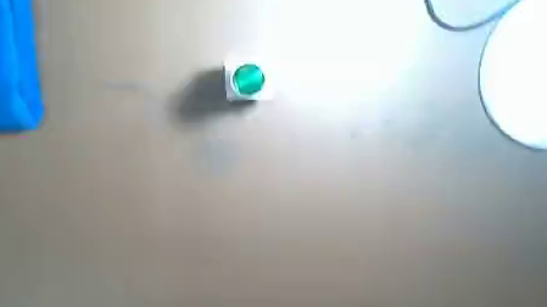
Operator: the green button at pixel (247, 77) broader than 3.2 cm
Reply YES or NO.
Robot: NO
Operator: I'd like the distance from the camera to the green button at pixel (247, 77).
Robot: Somewhere near 33.4 cm.
